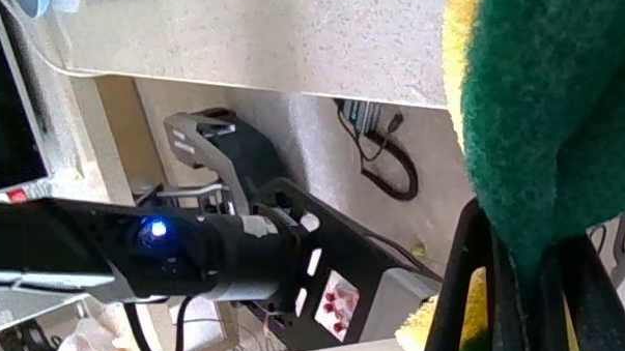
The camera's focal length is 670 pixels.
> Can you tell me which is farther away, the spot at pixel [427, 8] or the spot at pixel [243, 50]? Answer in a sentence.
The spot at pixel [243, 50], it's more distant.
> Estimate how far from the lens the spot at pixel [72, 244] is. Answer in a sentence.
It's 55.3 cm away.
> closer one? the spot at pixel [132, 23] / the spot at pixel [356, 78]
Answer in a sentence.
The spot at pixel [356, 78] is the nearer one.
